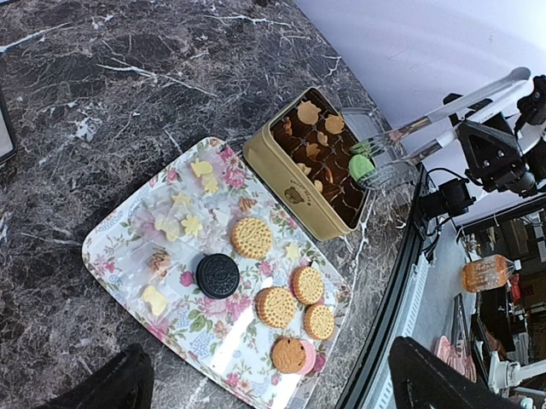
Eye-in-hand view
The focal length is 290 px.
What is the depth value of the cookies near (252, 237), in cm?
32.7 centimetres
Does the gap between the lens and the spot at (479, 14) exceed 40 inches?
no
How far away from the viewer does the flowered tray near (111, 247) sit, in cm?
23.8 centimetres
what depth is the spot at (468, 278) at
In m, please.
0.765 metres
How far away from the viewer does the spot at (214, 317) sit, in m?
0.276 metres
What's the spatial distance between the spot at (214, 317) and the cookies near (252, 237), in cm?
9.9 centimetres
